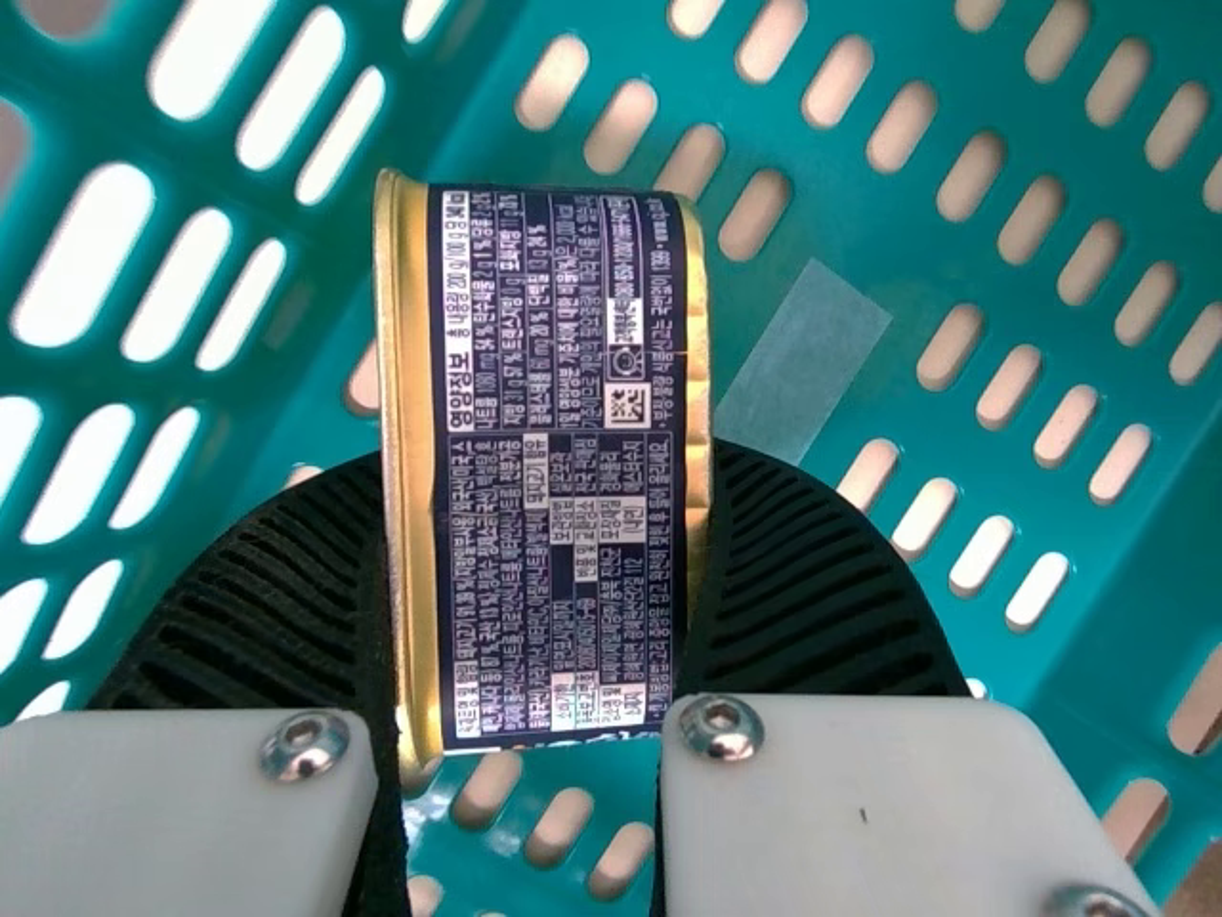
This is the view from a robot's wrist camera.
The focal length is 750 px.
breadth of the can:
4.7 cm
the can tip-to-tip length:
8.0 cm
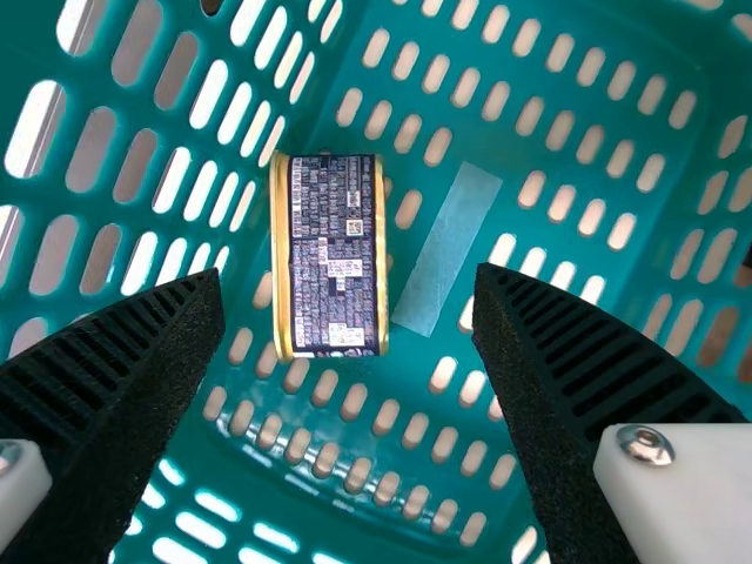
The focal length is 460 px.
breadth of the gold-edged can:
5.1 cm
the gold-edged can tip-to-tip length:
9.2 cm
